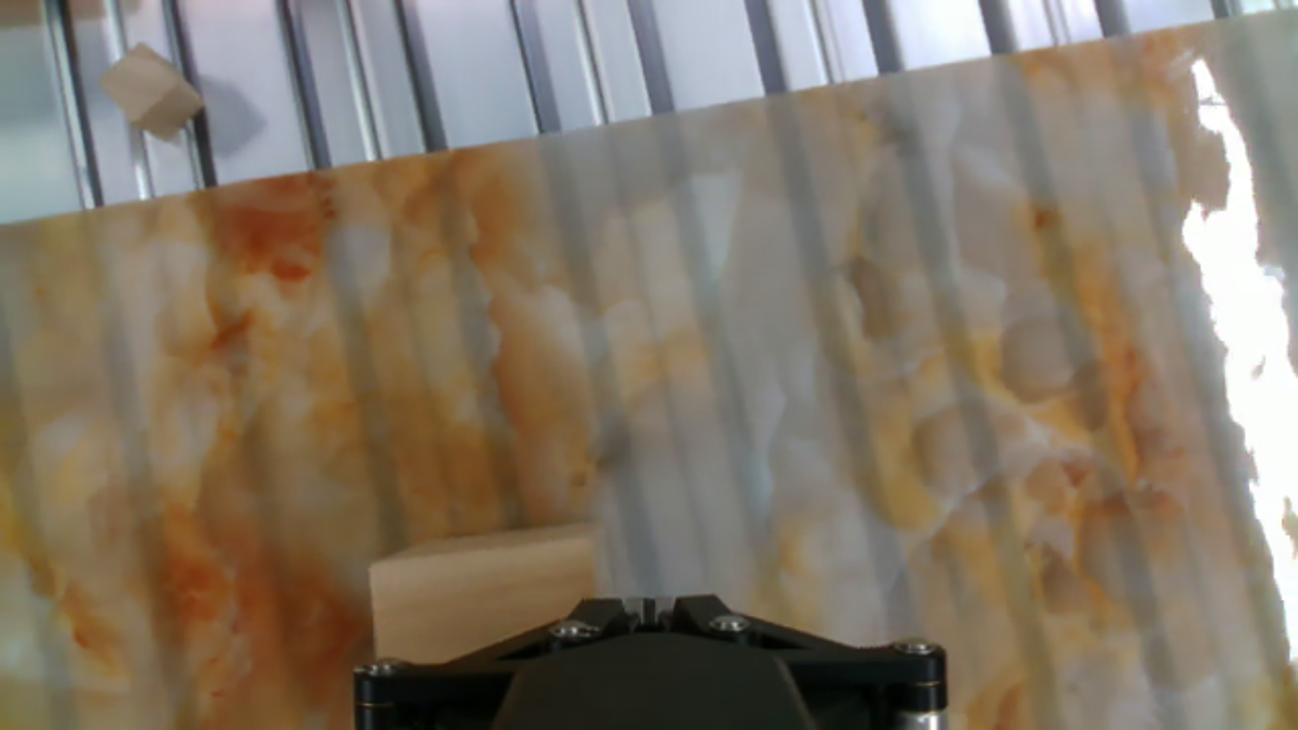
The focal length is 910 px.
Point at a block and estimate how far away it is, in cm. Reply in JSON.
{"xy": [467, 591], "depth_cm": 24.3}
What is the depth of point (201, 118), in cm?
31.9
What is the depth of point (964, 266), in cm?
31.4
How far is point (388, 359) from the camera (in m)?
0.313
